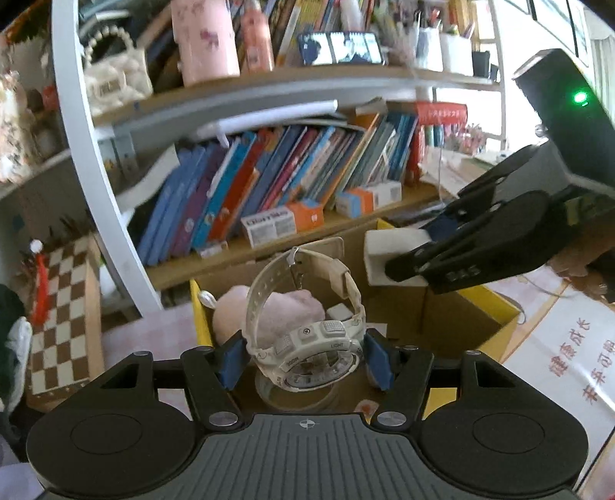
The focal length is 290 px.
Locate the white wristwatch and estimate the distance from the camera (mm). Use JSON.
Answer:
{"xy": [308, 339], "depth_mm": 117}

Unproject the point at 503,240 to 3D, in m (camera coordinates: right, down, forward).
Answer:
(0.085, -0.011, 0.104)

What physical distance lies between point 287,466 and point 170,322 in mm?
422

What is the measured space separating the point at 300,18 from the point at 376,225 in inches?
16.25

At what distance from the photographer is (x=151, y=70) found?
0.325m

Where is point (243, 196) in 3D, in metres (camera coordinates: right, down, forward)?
(-0.117, -0.123, 0.496)

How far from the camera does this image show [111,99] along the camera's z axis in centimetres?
28.1

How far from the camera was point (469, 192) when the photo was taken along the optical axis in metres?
0.193

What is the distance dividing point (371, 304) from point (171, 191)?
1.234 ft

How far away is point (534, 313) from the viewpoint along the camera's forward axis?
311 mm

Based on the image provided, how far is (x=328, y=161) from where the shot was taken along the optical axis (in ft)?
1.775

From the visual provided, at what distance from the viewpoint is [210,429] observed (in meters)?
0.055

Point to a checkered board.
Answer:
(62,315)

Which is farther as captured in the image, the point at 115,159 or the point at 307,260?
the point at 115,159

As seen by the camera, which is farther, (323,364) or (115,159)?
(115,159)

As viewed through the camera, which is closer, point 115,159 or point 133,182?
point 133,182

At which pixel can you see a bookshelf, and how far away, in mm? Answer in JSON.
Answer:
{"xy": [308, 173], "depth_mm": 533}

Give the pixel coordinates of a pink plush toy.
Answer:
(269, 312)

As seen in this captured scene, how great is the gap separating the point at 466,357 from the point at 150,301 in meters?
0.465

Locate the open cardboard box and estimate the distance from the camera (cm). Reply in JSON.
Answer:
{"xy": [476, 312], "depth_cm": 22.5}

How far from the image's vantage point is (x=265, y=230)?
488 mm

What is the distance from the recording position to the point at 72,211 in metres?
0.490
